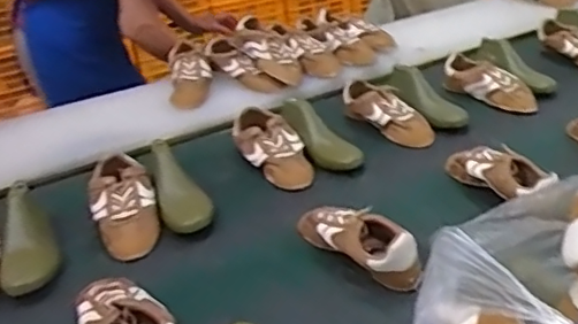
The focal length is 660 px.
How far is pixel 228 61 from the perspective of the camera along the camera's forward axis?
1441mm

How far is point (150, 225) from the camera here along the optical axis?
106.9cm

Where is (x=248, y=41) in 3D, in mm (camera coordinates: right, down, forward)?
(-84, -260, 1434)

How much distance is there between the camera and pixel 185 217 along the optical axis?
1.036 m

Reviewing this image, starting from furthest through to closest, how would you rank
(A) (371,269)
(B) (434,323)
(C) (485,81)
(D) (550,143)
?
(C) (485,81) → (D) (550,143) → (A) (371,269) → (B) (434,323)

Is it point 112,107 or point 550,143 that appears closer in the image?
point 550,143

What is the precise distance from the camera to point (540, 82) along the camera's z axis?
1.332 m

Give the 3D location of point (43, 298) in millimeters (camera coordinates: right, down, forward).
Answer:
(-330, 184, 985)

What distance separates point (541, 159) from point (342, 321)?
0.474 metres

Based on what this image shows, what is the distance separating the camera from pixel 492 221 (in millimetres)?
589

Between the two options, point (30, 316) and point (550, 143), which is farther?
point (550, 143)

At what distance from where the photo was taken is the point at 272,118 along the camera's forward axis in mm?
1246

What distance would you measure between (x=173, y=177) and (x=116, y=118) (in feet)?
0.991

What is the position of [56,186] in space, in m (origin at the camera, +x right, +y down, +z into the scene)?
(-0.377, 0.038, 1.172)

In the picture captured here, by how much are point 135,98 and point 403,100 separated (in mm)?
538

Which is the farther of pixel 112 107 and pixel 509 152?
pixel 112 107

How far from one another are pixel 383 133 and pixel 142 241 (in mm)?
486

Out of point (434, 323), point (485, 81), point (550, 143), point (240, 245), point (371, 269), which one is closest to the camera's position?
point (434, 323)

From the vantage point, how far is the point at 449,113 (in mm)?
1268

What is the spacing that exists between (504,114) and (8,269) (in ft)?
2.996

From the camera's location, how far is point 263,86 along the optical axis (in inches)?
54.79

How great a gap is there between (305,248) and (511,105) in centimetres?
60.3

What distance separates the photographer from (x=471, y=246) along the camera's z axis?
0.546 metres
